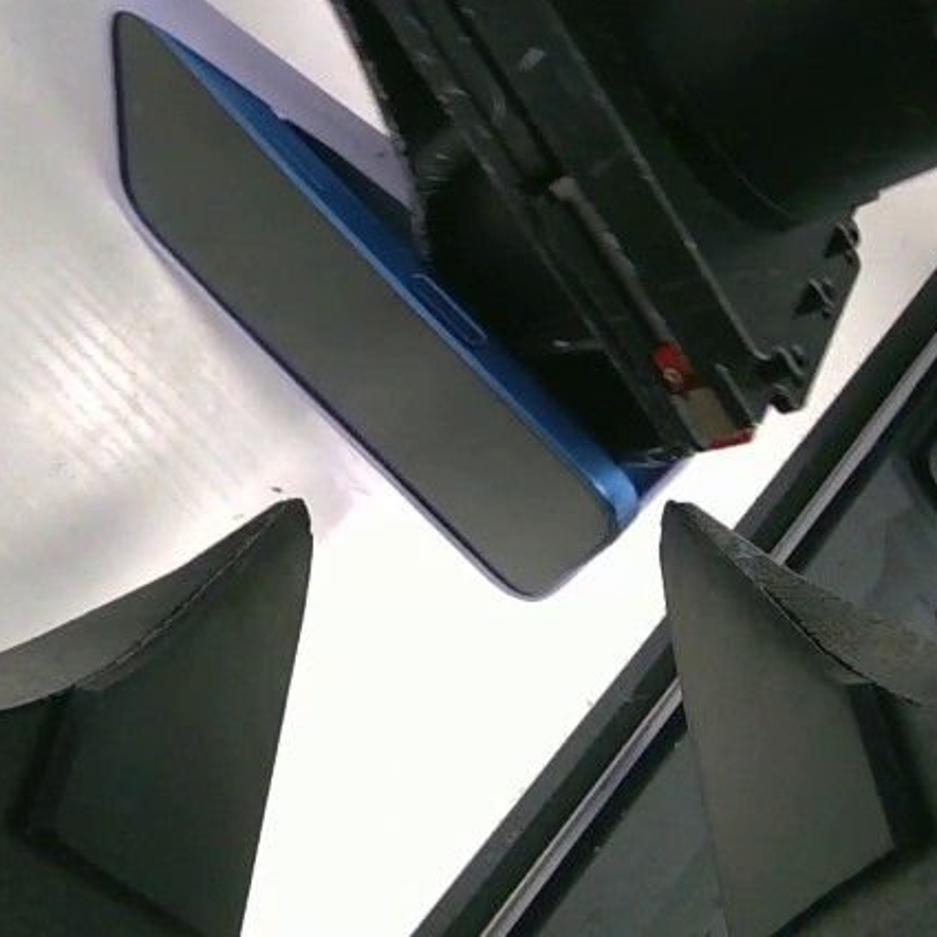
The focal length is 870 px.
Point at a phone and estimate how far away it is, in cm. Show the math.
Position in the image: (276, 225)
Opposite edges: (115, 56), (600, 550)
Size in pixels = √((600 − 115)² + (550 − 56)²) = 692 px
Real size ≈ 14.1 cm
Depth = focal length × real size / size in pixels = 870 × 14.1 / 692 = 17.7 cm
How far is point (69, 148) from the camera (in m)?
0.215
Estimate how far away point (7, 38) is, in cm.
20.8
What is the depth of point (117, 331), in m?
0.221
